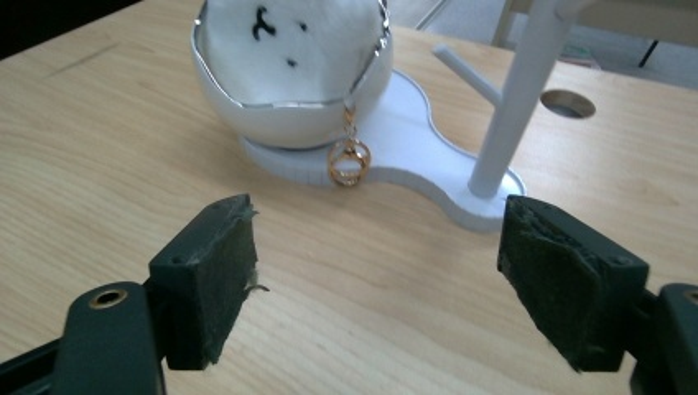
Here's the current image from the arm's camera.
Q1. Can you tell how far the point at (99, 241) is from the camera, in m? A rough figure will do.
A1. 0.23 metres

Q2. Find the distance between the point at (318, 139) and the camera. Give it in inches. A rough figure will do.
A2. 9 inches

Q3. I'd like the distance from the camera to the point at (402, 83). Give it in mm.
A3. 340 millimetres

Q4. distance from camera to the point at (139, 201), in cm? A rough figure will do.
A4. 25 centimetres

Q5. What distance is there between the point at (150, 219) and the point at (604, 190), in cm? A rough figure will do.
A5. 33 centimetres

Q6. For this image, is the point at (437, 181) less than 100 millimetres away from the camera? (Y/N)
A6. N

